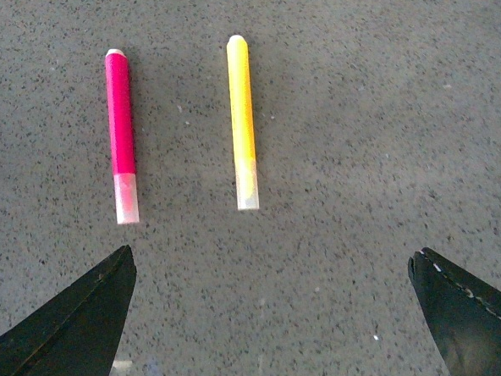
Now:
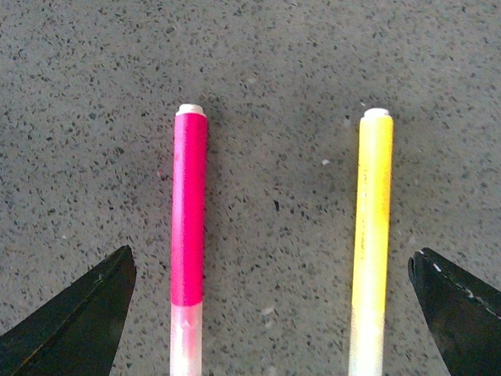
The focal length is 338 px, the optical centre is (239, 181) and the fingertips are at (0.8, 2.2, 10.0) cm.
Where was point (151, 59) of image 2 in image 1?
[88, 28]
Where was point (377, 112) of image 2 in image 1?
[235, 37]
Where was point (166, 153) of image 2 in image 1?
[103, 86]
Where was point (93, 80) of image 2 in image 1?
[49, 46]
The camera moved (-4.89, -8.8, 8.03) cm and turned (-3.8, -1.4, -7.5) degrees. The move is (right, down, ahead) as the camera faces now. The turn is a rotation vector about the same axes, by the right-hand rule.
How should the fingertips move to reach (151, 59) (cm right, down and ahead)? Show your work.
Match in image 1: (88, 28)
Lens distortion: small
Without the rotation = (88, 28) rotated by (3.8, 1.4, 7.5) degrees = (116, -17)
Shift in y = -17 − 59 = -76 px
Pixels from centre = -17 − 181 = -198 px
Depth = (focal length × move down − pixels from centre × move ahead) ÷ shift = (338 × (-8.8) − (-198) × 8.03) ÷ (-76) = (-2974.4 − (-1589.94)) ÷ (-76) = -1384.46 ÷ (-76) = 18.2 cm
Right of the camera = (x − centre x) × depth ÷ focal length = (151 − 239) × 18.2 ÷ 338 = -4.7 cm
Down from the camera = (y − centre y) × depth ÷ focal length = (59 − 181) × 18.2 ÷ 338 = -6.6 cm
Offset = (right, down, depth) − fingertips = (-4.7, -6.6, 18.2) − (0.8, 2.2, 10.0) = (-5.5, -8.8, 8.2) cm
Between the fingers? no
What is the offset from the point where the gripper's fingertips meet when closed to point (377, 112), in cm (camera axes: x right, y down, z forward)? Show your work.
Match in image 1: (235, 37)
Lens distortion: small
Without the rotation = (235, 37) rotated by (3.8, 1.4, 7.5) degrees = (264, 11)
Shift in x = 264 − 377 = -113 px
Pixels from centre = 264 − 239 = 25 px
Depth = (focal length × move right − pixels from centre × move ahead) ÷ shift = (338 × (-4.89) − 25 × 8.03) ÷ (-113) = (-1652.82 − 200.75) ÷ (-113) = -1853.57 ÷ (-113) = 16.4 cm
Right of the camera = (x − centre x) × depth ÷ focal length = (377 − 239) × 16.4 ÷ 338 = 6.7 cm
Down from the camera = (y − centre y) × depth ÷ focal length = (112 − 181) × 16.4 ÷ 338 = -3.3 cm
Offset = (right, down, depth) − fingertips = (6.7, -3.3, 16.4) − (0.8, 2.2, 10.0) = (5.9, -5.5, 6.4) cm
Between the fingers? no
